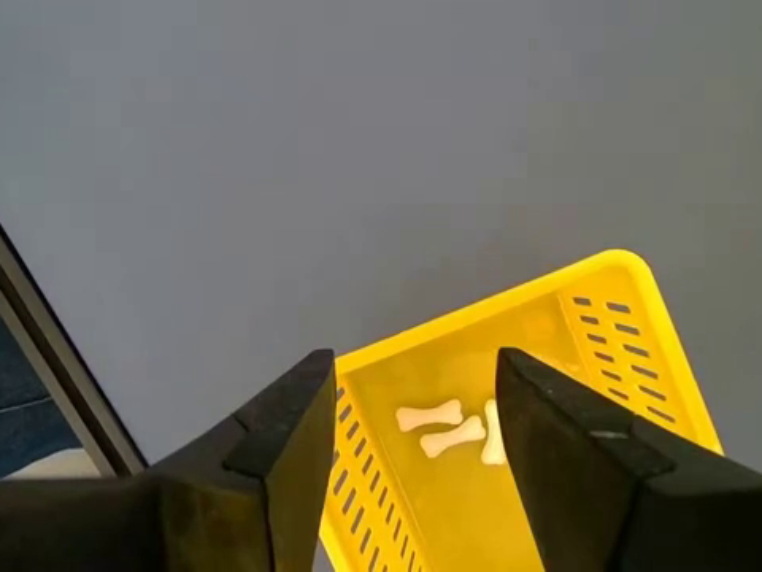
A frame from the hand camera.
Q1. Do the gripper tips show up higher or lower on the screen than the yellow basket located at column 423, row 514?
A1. Higher.

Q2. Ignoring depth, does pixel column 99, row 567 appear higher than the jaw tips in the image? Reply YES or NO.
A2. NO.

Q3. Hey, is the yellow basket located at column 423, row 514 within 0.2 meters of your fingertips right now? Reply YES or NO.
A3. YES.

